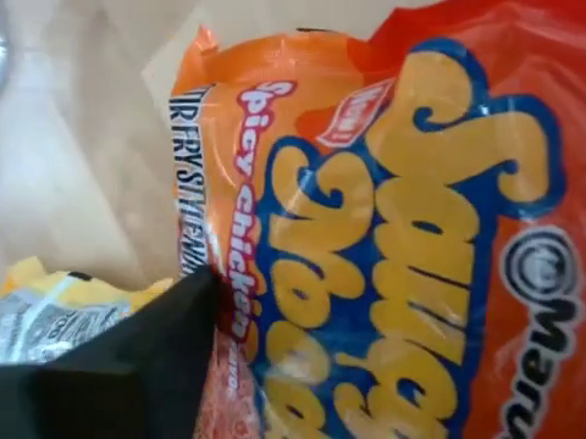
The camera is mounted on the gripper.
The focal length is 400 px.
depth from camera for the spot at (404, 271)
0.069 meters
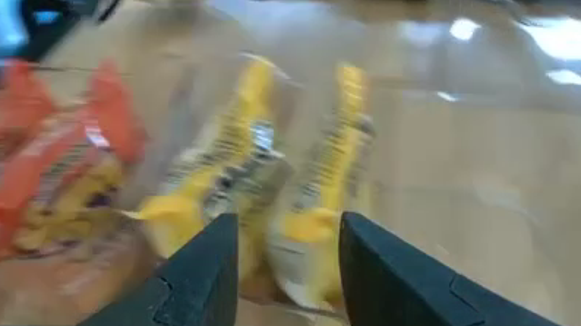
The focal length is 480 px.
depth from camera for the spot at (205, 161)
0.240 meters
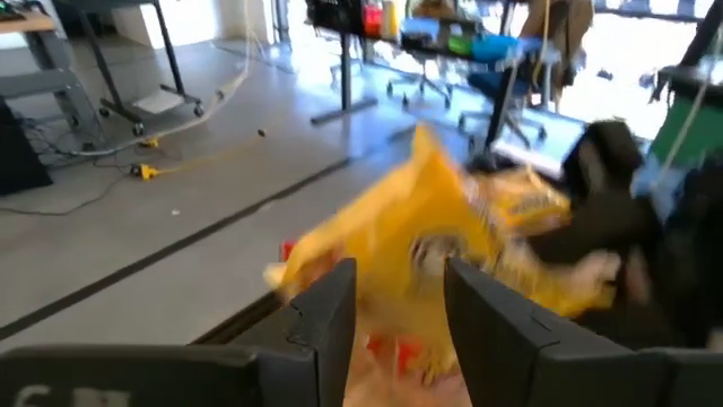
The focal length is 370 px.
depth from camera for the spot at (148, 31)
4.415 meters
